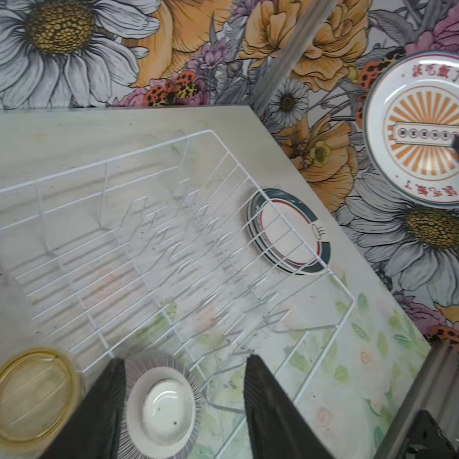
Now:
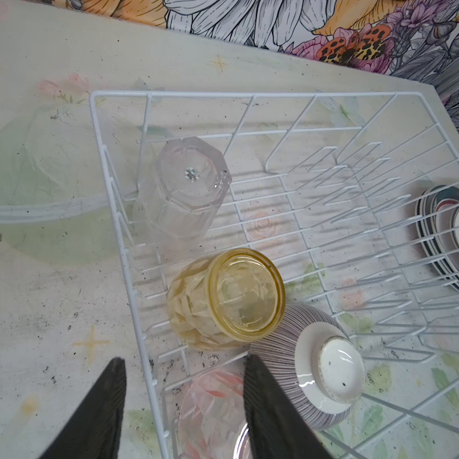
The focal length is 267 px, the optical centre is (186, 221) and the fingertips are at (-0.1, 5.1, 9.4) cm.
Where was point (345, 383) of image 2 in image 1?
[176, 421]
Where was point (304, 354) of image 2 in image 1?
[135, 411]
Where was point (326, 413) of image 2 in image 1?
out of view
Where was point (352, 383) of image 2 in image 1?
[182, 418]
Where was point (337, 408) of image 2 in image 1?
[174, 449]
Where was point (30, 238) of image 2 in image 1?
out of view
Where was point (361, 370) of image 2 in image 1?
[188, 401]
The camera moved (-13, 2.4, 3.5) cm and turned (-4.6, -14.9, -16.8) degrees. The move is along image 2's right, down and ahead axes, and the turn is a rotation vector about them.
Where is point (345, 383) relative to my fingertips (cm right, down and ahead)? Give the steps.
In image 1: (176, 421)
Lens distortion: small
Corrected for the turn = (176, 421) rotated by (4.6, 14.9, 16.8) degrees = (192, 388)
Disparity in x = 192 − 345 = -153 px
Pixels from centre = 192 − 186 = 6 px
Depth = (focal length × move right − pixels from centre × move ahead) / disparity = (267 × (-13) − 6 × 3.5) / (-153) = (-3471 − 21) / (-153) = -3492 / (-153) = 22.8 cm
Right of the camera ≈ 13.7 cm
Down from the camera ≈ 13.0 cm
Offset = (right, down, depth) − fingertips = (13.7, 13.0, 22.8) − (-0.1, 5.1, 9.4) = (13.8, 7.9, 13.4) cm
Would closing now pinch that exact spot? no
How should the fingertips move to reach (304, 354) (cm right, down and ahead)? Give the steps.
In image 1: (135, 411)
Lens distortion: small
Corrected for the turn = (135, 411) rotated by (4.6, 14.9, 16.8) degrees = (160, 363)
Disparity in x = 160 − 304 = -144 px
Pixels from centre = 160 − 186 = -26 px
Depth = (focal length × move right − pixels from centre × move ahead) / disparity = (267 × (-13) − (-26) × 3.5) / (-144) = (-3471 − (-91)) / (-144) = -3380 / (-144) = 23.5 cm
Right of the camera ≈ 10.5 cm
Down from the camera ≈ 11.0 cm
Offset = (right, down, depth) − fingertips = (10.5, 11.0, 23.5) − (-0.1, 5.1, 9.4) = (10.6, 5.9, 14.1) cm
Would closing now pinch that exact spot? no
